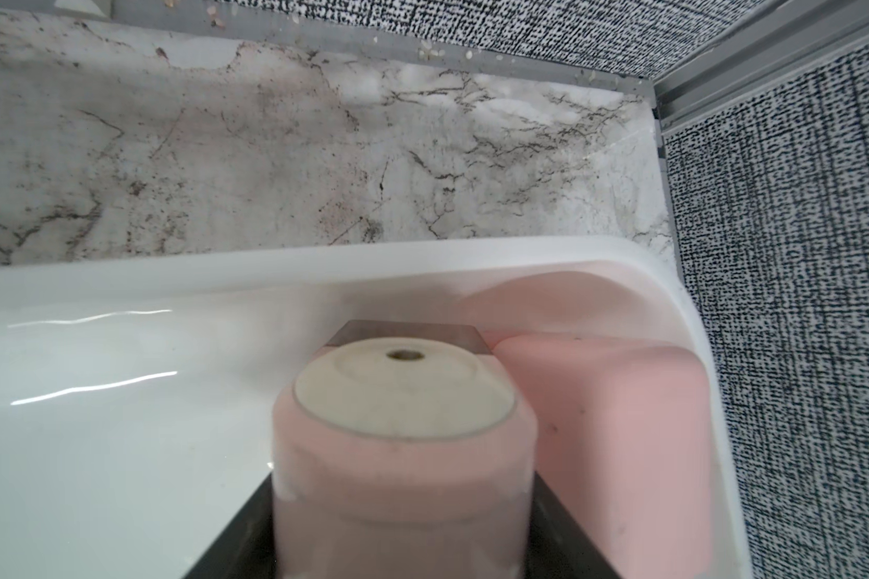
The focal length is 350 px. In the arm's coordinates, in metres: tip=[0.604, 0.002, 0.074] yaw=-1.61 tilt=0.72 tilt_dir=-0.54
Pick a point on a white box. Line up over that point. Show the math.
White box: pixel (72, 421)
Where the gripper would land: (346, 439)
Error right in the picture ≈ -0.094 m
Error up in the picture ≈ 0.012 m
Picture right, in the arm's axes = (cos(yaw), sin(yaw)) = (cos(-1.61), sin(-1.61)) = (-0.039, -0.999)
Picture up, in the arm's axes = (-sin(yaw), cos(yaw)) = (0.999, -0.039)
Move = error right · picture right + error up · picture up = -0.094 · (-0.039, -0.999) + 0.012 · (0.999, -0.039) = (0.016, 0.093) m
New position = tip + move = (0.604, 0.002) + (0.016, 0.093) = (0.620, 0.095) m
Length of the move = √(0.016² + 0.093²) = 0.094 m
Lined up before moving (within 0.02 m)? 0.094 ≥ 0.02, so no
